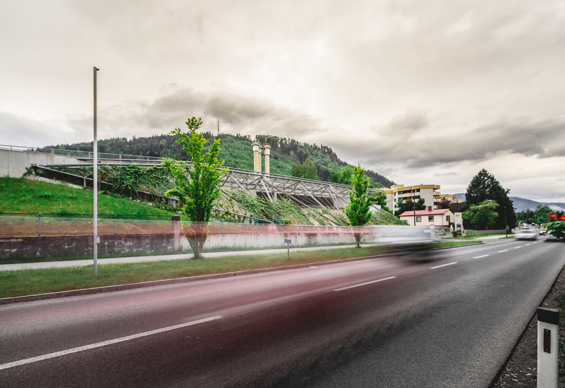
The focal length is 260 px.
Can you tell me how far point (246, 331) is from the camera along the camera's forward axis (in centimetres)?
501

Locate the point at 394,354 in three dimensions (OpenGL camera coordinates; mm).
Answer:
(1784, -2555, -4188)

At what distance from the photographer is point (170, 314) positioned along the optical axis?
614 centimetres

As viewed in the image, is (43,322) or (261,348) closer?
(261,348)

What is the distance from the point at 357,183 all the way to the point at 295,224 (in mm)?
7941

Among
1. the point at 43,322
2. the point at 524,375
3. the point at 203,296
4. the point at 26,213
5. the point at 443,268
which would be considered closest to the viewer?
the point at 524,375

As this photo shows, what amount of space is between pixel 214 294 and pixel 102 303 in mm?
2995

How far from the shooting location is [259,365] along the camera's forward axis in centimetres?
381

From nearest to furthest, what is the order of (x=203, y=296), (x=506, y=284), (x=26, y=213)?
1. (x=203, y=296)
2. (x=506, y=284)
3. (x=26, y=213)

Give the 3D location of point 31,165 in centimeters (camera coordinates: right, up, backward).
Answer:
(-2318, 265, -2419)

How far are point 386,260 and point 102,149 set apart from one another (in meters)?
80.2

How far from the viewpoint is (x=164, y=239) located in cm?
1675

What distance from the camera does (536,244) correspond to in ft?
92.9

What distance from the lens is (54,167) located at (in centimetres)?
2498

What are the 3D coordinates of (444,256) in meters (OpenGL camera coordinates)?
(10.77, -4.15, -17.44)

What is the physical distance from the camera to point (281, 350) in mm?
4242

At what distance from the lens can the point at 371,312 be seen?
20.2ft

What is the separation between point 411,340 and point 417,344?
0.13 m

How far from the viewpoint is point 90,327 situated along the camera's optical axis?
17.7 ft

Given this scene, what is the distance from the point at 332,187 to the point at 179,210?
87.2 feet

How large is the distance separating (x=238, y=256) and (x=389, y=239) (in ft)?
63.4

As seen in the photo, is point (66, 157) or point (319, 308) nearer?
point (319, 308)

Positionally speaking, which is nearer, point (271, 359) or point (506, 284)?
point (271, 359)
